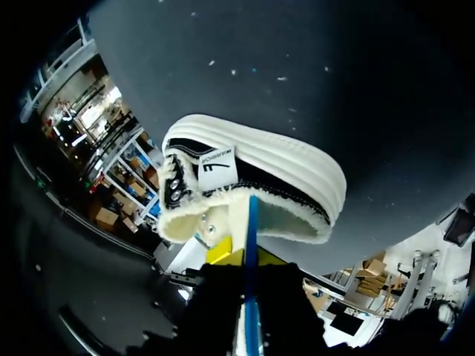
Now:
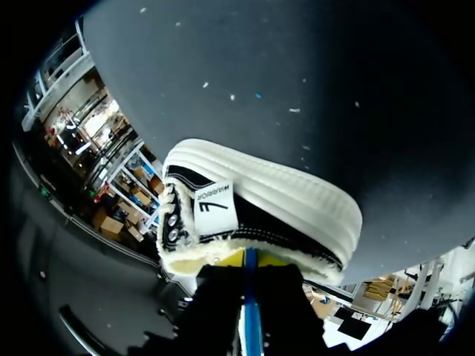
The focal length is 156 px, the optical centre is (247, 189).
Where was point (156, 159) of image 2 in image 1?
[152, 149]
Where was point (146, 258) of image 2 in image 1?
[140, 250]
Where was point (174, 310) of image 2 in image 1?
[169, 303]
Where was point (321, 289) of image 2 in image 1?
[314, 282]
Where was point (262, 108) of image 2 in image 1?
[258, 81]
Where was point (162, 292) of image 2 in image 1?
[156, 284]
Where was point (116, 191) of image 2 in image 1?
[112, 182]
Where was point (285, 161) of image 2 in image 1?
[278, 130]
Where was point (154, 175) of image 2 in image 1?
[149, 166]
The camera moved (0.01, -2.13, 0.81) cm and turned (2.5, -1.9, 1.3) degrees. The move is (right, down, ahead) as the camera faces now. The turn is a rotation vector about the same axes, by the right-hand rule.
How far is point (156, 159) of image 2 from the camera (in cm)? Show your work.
Same point in image 1: (152, 149)
Lens distortion: too large to triangulate
Depth: about 234.9 cm
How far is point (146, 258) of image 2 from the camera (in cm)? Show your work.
Same point in image 1: (140, 250)
Lens distortion: too large to triangulate
Depth: about 337.8 cm
